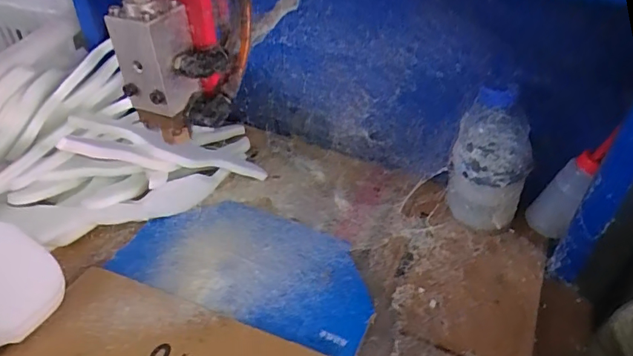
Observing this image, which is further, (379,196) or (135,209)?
(379,196)

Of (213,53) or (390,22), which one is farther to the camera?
(390,22)

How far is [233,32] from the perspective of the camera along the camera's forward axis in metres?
0.31

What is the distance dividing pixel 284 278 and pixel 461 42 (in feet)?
1.09

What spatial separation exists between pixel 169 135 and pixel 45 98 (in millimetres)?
348

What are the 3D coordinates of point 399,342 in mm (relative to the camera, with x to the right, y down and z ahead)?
(81, 161, 456)

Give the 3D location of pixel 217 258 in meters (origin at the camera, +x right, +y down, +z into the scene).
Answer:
(-0.111, 0.091, 0.523)

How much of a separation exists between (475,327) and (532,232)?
16.2 cm

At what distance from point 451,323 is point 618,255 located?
0.27 m

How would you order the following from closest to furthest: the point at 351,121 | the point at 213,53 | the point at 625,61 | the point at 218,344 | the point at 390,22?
1. the point at 213,53
2. the point at 218,344
3. the point at 625,61
4. the point at 390,22
5. the point at 351,121

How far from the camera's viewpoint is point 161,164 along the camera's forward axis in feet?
1.76

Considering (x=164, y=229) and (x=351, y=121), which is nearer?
(x=164, y=229)

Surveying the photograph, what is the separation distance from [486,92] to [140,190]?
41.8 cm

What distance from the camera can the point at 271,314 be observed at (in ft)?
1.55

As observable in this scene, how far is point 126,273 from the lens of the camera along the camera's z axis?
514mm

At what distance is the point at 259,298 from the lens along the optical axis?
1.586 feet

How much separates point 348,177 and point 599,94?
0.31 meters

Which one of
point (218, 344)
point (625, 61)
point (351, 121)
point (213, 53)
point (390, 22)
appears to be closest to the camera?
point (213, 53)

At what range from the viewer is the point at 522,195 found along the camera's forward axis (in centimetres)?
55.4

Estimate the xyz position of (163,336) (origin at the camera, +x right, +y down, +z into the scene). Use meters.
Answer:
(-0.147, 0.153, 0.449)

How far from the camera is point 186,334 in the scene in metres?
0.45

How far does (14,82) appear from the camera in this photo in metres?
0.56

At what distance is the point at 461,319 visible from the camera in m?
0.48
